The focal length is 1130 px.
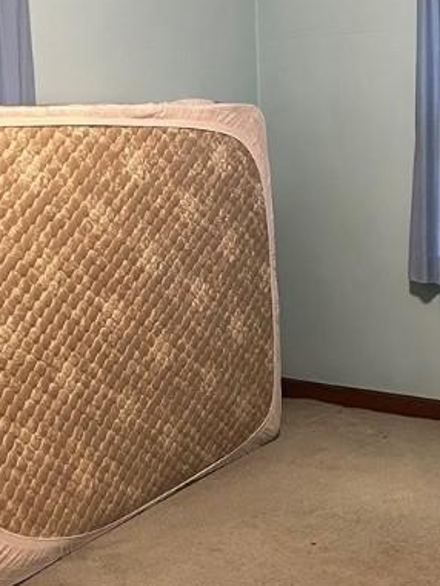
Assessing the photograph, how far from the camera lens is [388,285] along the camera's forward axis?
468 cm

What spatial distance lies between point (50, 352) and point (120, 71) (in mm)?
1455

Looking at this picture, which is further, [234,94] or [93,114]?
[234,94]

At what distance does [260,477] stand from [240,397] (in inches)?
12.1

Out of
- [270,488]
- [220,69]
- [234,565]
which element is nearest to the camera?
[234,565]

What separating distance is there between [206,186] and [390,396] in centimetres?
138

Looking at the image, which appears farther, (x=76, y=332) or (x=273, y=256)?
(x=273, y=256)

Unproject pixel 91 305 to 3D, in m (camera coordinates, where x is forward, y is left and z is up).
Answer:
(3.42, 0.38, -0.04)

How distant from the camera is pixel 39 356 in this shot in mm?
3235

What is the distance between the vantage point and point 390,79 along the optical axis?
179 inches

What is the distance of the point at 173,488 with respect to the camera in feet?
12.5

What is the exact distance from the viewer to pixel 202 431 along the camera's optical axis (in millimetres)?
3909

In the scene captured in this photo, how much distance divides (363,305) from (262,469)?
103 cm

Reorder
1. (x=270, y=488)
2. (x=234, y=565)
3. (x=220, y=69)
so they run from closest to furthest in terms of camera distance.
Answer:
(x=234, y=565), (x=270, y=488), (x=220, y=69)

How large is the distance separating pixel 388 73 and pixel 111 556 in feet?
7.45

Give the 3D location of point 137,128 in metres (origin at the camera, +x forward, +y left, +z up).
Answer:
(3.61, 0.26, 0.52)

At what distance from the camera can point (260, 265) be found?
13.7 feet

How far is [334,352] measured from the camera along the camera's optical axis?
4.89 m

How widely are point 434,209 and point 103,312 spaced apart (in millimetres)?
1570

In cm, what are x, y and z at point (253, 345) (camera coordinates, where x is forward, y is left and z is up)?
(415, -12, -19)

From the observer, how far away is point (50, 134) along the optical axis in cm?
329

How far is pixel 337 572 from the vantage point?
3170 mm
